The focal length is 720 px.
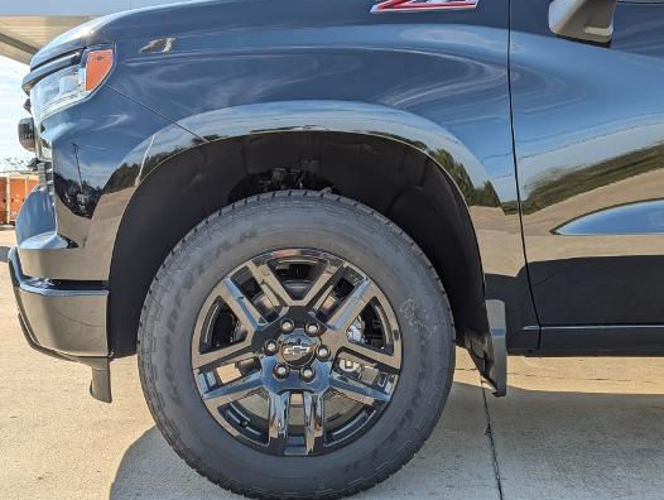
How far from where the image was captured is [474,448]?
9.22ft

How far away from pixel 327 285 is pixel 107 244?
706 millimetres

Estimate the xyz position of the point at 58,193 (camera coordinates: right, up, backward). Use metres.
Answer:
(-0.86, 0.18, -2.26)

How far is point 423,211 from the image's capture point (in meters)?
2.56

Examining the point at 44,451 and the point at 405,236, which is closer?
the point at 405,236

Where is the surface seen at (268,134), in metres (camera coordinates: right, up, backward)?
(-0.20, 0.36, -2.24)

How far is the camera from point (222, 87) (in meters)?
2.23

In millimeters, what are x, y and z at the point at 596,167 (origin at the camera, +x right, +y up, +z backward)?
(794, 248, -2172)

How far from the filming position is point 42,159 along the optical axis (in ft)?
8.19

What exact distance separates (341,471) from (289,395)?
288 millimetres

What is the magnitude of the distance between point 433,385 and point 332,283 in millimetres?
450

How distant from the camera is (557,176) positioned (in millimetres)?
2185

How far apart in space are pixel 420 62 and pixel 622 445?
5.68ft

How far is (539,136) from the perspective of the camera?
86.3 inches

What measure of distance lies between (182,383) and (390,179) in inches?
38.8

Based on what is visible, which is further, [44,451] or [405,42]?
[44,451]

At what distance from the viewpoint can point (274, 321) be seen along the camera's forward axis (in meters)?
2.28

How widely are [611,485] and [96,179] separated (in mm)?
1998

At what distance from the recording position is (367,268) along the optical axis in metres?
2.25

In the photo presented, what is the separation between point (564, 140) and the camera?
2182 millimetres
